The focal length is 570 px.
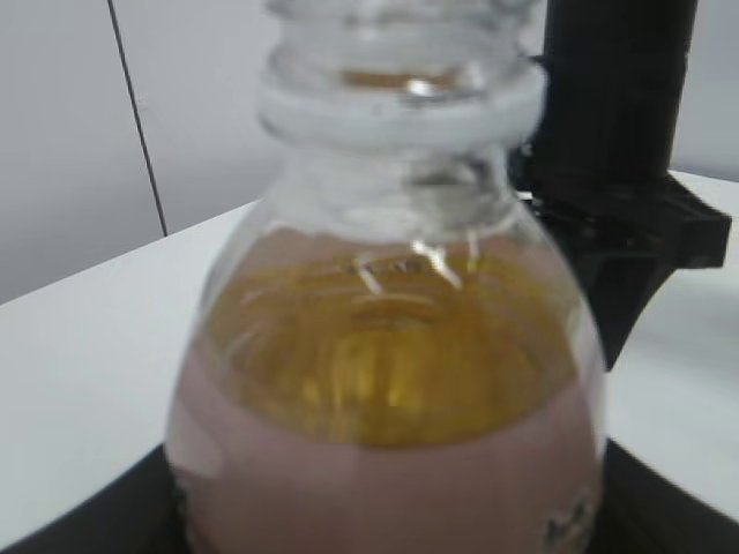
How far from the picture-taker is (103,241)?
0.510m

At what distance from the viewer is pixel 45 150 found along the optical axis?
454 mm

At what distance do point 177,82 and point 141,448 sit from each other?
0.350 metres

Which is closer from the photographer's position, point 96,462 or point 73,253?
point 96,462

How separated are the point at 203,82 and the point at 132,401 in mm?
330

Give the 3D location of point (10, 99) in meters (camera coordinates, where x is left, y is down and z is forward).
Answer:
(0.265, -0.117, 0.424)

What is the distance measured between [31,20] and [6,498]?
0.330 meters

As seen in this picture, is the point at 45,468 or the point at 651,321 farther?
the point at 651,321

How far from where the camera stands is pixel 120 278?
413 mm

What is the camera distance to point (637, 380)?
0.292 meters

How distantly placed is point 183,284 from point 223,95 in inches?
8.97

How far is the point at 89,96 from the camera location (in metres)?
0.463

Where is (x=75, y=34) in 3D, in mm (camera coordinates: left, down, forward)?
(223, -171, 436)

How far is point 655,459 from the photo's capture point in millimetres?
248

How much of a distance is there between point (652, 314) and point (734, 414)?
0.082 metres

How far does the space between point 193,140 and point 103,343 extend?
255 mm

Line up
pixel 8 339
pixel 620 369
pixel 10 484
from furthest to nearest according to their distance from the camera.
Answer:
pixel 8 339, pixel 620 369, pixel 10 484

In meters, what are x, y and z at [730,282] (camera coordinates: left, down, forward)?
(-0.229, 0.015, 0.363)

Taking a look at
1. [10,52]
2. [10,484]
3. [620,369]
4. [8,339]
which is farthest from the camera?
[10,52]

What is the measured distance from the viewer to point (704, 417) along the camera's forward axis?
0.879 feet

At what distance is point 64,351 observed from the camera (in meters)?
0.340

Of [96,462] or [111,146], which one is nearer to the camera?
[96,462]

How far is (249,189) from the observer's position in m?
0.605
